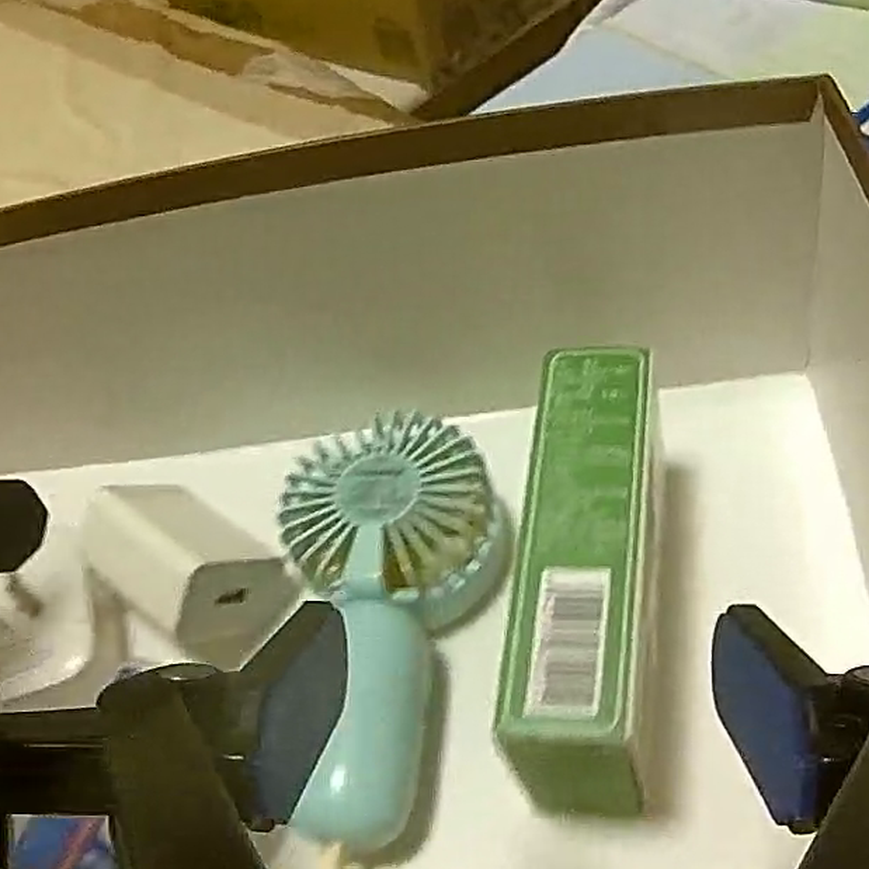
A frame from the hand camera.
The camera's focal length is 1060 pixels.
Is the green tissue pack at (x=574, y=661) less than 2.1 inches wide?
(A) Yes
(B) No
Answer: A
To place the green tissue pack at the horizontal centre of the image, should we move it left or right?
(A) right
(B) left
Answer: B
